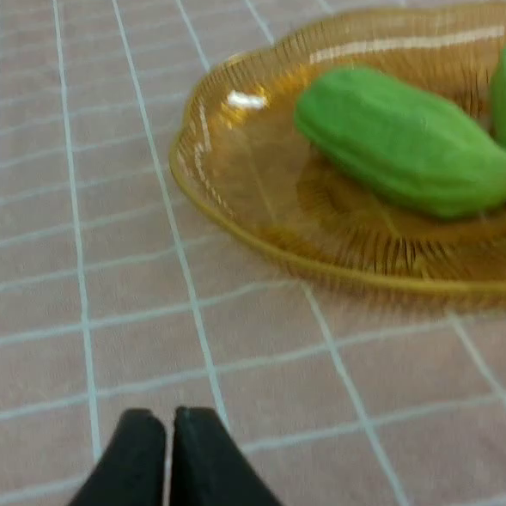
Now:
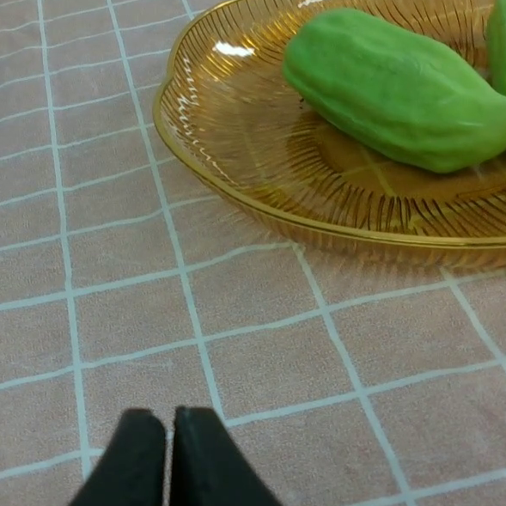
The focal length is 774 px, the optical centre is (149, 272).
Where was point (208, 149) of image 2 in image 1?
[220, 192]
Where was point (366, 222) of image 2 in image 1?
[372, 262]
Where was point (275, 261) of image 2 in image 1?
[284, 297]
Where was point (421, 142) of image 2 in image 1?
[425, 186]
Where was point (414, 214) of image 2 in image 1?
[419, 255]
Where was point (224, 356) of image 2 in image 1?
[234, 386]
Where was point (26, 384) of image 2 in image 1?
[43, 410]
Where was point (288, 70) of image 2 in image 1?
[299, 119]
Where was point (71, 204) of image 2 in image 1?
[88, 239]
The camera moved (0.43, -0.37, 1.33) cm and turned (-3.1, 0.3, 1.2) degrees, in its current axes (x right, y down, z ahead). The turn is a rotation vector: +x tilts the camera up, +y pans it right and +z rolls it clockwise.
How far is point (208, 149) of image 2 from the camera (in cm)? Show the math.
In image 1: (220, 192)
Lens distortion: small
Without the rotation = (220, 192) rotated by (3.1, -0.3, -1.2) degrees = (214, 148)
Shift in x = 214 − 208 = 6 px, too small to triangulate
Estimated depth ≈ 36.4 cm
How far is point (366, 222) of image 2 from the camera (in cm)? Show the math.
In image 1: (372, 262)
Lens distortion: small
Without the rotation = (372, 262) rotated by (3.1, -0.3, -1.2) degrees = (367, 215)
Shift in y = 215 − 222 = -7 px, too small to triangulate
Estimated depth ≈ 32.0 cm
